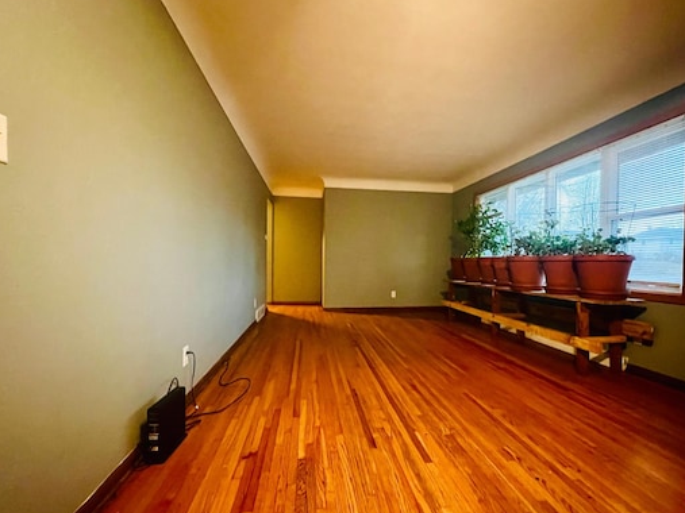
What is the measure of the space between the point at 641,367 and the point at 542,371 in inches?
28.4

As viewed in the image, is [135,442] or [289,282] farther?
[289,282]

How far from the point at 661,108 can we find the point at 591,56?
790mm

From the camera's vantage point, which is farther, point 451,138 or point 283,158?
point 283,158

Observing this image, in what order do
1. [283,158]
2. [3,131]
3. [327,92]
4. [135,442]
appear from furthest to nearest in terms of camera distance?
[283,158], [327,92], [135,442], [3,131]

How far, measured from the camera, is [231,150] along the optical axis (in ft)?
10.2

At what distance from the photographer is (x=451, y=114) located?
2952 mm

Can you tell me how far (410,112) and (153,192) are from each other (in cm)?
228

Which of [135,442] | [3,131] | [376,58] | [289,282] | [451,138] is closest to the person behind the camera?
[3,131]

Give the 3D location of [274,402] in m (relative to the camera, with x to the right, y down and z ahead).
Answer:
(-0.39, 0.90, 1.96)

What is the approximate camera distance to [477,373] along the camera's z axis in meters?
2.36

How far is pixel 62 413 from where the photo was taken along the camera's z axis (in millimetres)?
1019

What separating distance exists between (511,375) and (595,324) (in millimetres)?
1096

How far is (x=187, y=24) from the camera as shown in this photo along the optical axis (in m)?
1.95

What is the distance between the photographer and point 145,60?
5.07 feet

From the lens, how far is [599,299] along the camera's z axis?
2.23 metres

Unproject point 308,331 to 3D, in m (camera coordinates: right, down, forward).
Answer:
(-0.39, 0.97, 4.08)

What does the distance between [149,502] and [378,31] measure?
2.50 metres

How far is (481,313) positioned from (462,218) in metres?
2.08

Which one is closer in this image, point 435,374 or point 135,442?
point 135,442

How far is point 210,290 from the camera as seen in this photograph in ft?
8.17

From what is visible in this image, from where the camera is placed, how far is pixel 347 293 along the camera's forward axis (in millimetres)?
5600

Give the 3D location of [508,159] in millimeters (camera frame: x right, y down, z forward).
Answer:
(2172, -1230, 3970)
